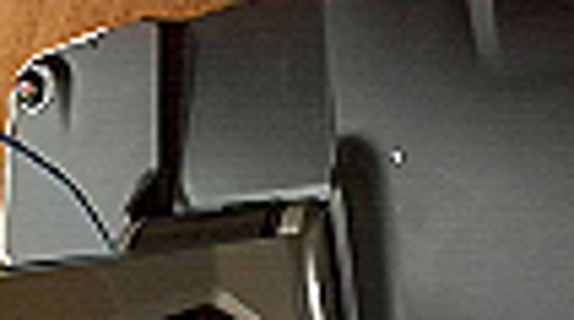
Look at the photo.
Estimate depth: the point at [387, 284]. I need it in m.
0.388 m.
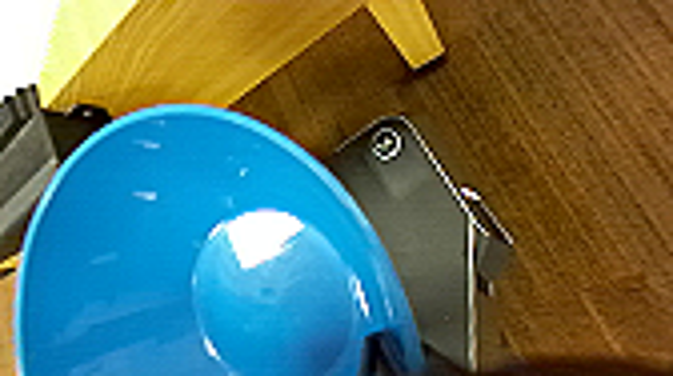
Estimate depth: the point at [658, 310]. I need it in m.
0.704 m.
